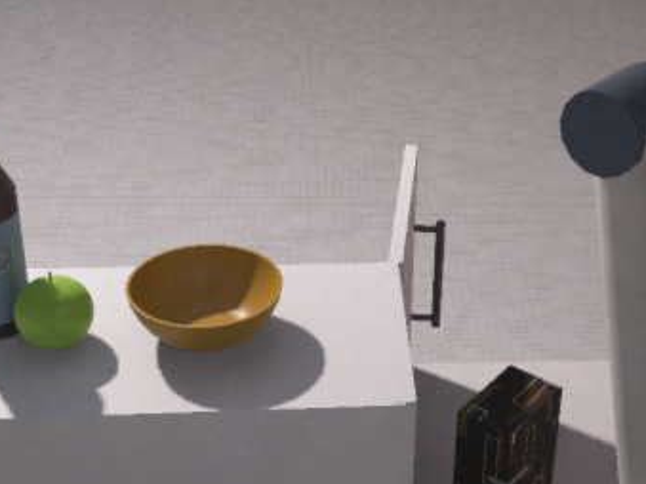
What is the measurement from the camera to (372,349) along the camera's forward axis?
3.798ft

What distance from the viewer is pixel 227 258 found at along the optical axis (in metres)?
1.214

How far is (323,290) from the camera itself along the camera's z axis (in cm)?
123.8

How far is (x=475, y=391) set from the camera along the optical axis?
159.8 cm

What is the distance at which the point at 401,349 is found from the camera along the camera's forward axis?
1.156m
